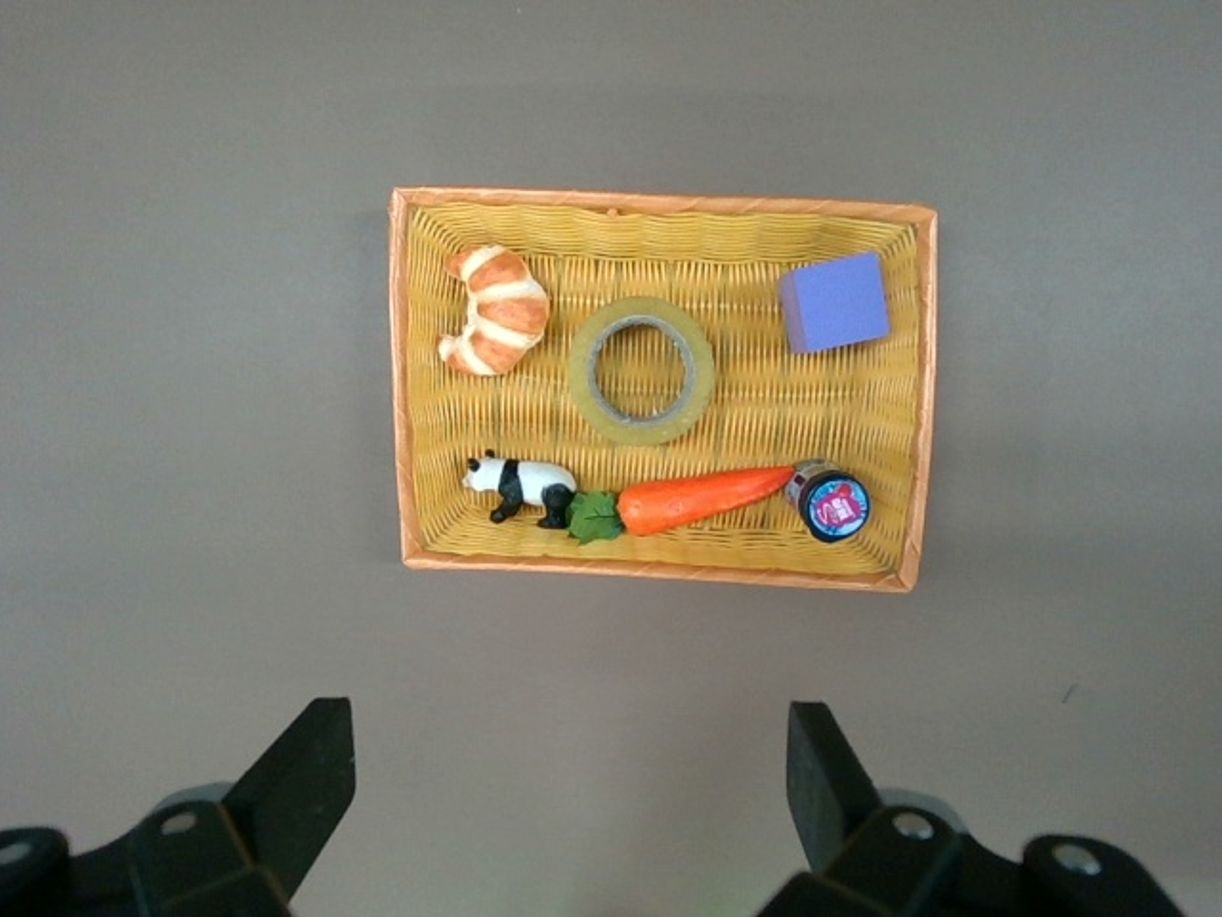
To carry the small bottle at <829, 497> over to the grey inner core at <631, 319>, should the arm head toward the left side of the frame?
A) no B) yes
B) yes
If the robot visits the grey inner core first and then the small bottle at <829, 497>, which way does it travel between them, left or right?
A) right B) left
A) right
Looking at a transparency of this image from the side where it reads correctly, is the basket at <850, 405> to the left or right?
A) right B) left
A) right
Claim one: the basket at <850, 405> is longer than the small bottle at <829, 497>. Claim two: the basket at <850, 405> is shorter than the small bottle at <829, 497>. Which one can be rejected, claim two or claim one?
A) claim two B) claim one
A) claim two
